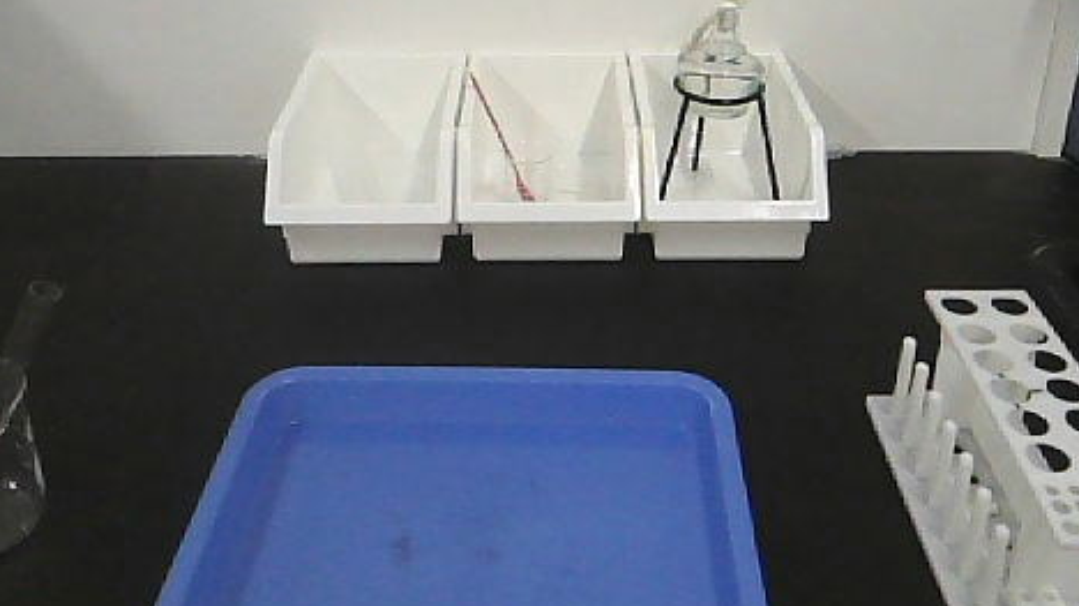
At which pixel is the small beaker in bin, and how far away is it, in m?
(522, 173), 1.061 m
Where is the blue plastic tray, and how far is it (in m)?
(337, 505), 0.729 m
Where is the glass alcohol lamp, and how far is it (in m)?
(718, 74), 1.041 m
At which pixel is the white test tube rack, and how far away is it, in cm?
(1034, 489), 61.5 cm
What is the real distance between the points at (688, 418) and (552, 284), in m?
0.212
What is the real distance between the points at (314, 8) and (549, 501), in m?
0.567
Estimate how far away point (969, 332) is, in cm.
75.0
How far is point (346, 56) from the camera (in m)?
1.114
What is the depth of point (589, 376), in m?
0.791
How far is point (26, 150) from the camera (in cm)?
116.9
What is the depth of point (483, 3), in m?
1.102
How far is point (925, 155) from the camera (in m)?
1.179
